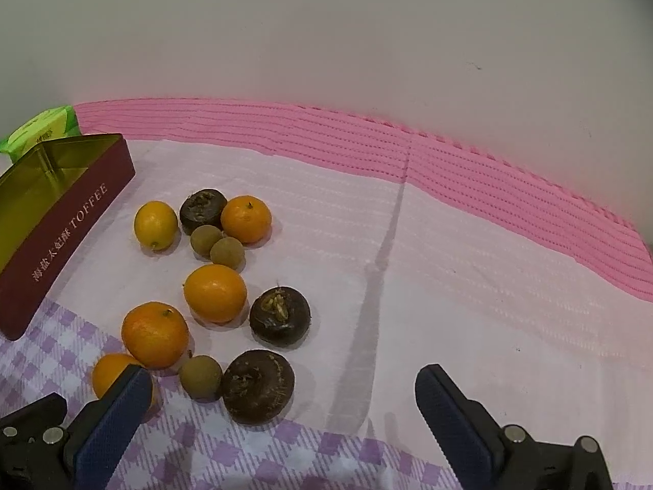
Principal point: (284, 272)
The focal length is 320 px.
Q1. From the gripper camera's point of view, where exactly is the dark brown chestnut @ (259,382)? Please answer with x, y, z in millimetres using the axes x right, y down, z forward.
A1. (-13, 53, 152)

